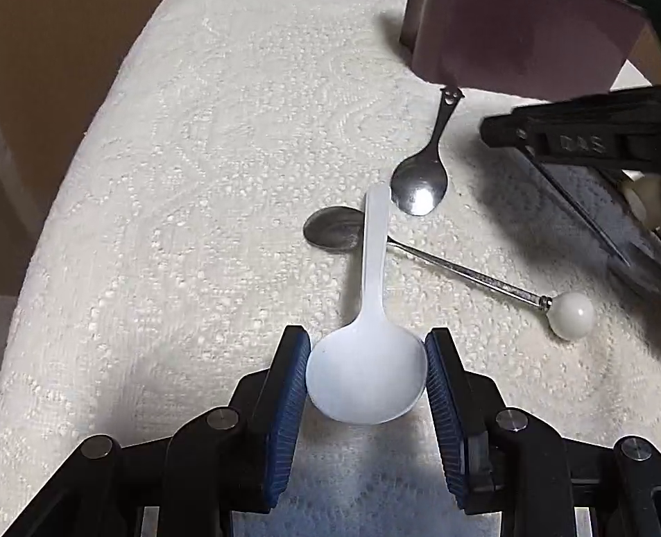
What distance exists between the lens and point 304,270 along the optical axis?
0.177m

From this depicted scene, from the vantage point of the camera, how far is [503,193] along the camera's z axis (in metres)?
0.219

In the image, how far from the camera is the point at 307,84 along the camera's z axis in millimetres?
259

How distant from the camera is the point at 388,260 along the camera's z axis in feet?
0.605

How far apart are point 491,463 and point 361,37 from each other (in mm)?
328

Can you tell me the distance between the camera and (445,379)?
9.4 cm

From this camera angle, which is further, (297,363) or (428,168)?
(428,168)

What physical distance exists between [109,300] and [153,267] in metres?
0.024

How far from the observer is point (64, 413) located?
0.129m

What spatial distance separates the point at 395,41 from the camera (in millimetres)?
314

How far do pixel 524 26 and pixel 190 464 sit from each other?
0.304 metres

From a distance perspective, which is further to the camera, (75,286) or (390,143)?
(390,143)

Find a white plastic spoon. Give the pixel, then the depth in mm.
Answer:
[367,367], 133 mm

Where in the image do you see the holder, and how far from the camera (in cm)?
(516, 34), 24.1 cm

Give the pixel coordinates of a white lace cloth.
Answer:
(225, 145)

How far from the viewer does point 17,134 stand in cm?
52.2

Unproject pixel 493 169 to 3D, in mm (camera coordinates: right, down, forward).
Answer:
(94, -56, 229)

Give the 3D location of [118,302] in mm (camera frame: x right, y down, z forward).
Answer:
(-86, 15, 159)

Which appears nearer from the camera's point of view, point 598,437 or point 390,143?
point 598,437

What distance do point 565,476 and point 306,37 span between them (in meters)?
0.328
